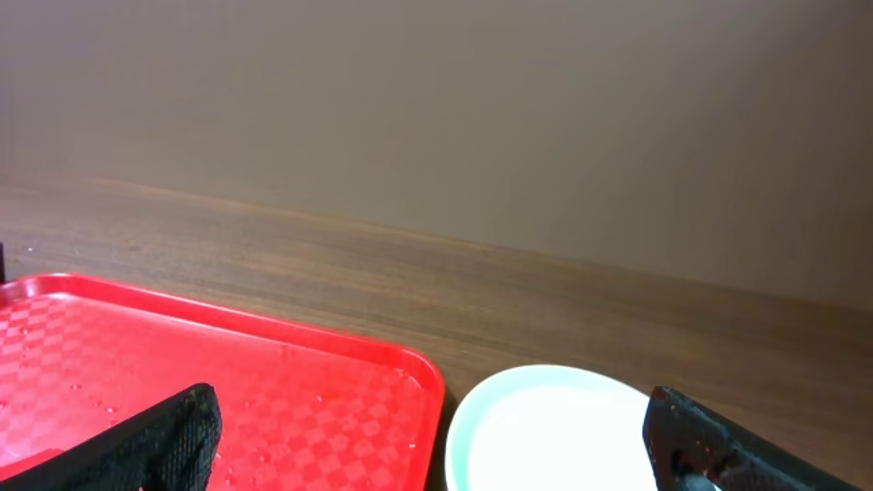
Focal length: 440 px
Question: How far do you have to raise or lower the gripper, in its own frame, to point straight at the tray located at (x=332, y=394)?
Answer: 0.174 m down

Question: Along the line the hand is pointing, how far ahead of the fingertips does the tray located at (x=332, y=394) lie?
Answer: 0.187 m

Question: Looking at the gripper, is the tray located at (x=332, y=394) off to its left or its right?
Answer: left

